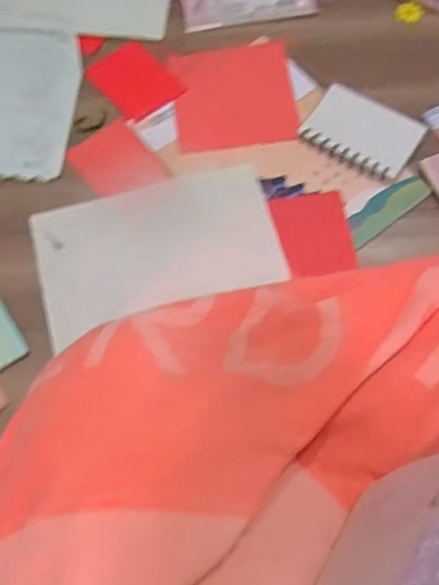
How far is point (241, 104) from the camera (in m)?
0.70
